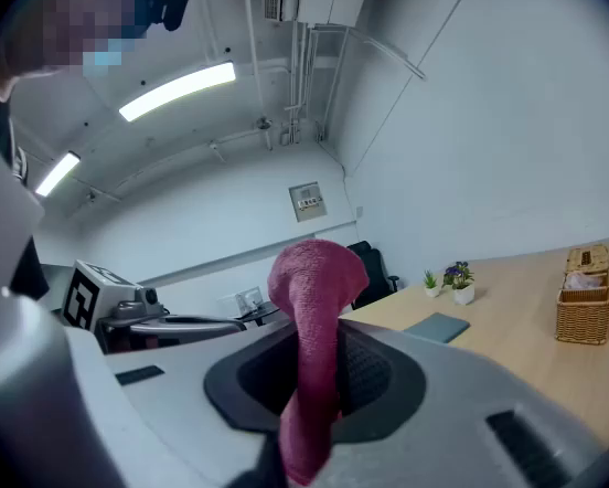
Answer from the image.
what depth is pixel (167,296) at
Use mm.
2305
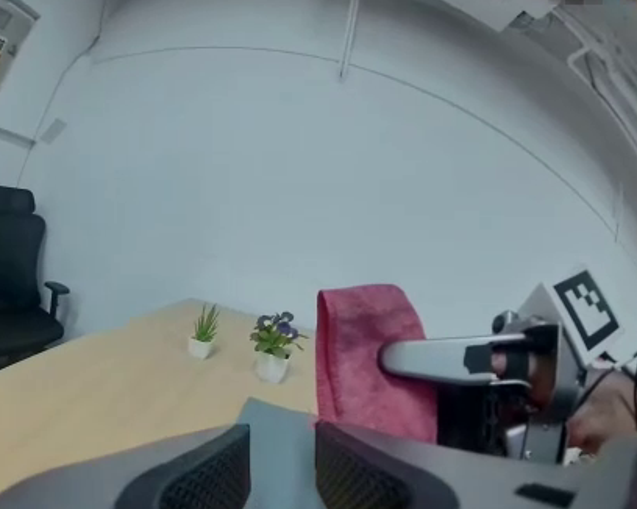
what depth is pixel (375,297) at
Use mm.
182
